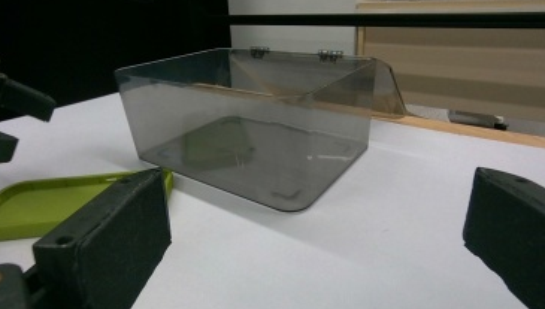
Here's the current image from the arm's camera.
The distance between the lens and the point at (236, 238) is 23.8 cm.
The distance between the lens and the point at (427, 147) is 35.6 cm.
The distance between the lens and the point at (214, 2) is 149.8 cm.
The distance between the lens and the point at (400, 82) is 140.3 cm.
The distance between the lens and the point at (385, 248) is 21.7 cm.
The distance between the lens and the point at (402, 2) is 126.6 cm.
